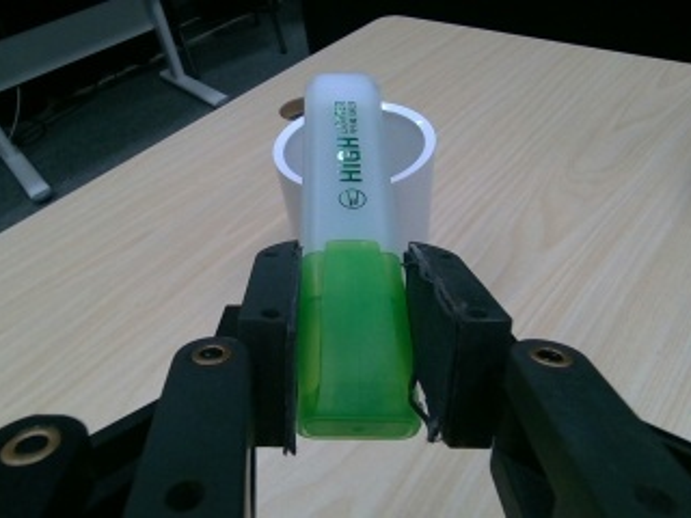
**Question:** Which sits further from the lens, the point at column 471, row 169 or the point at column 350, row 268?
**Answer:** the point at column 471, row 169

**Question:** Farther one, the point at column 234, row 186 or the highlighter at column 348, row 227?
**Answer:** the point at column 234, row 186

**Question:** I want to know how far the point at column 394, row 471 is from the camera.
**Answer:** about 0.224 m

**Question:** How much is the distance from the highlighter at column 348, row 227 to the point at column 119, row 206?
**Answer:** about 0.347 m

**Question:** What depth would a depth sensor at the camera report for the point at column 87, row 160?
**Answer:** about 1.756 m

**Question:** If you stretched a string from the point at column 350, row 268 straight to the point at column 87, row 160, how long would it be?
**Answer:** about 1.976 m

**Question:** Please tell me the depth of the point at column 119, row 206 as seen from the camera.
**Answer:** about 0.395 m

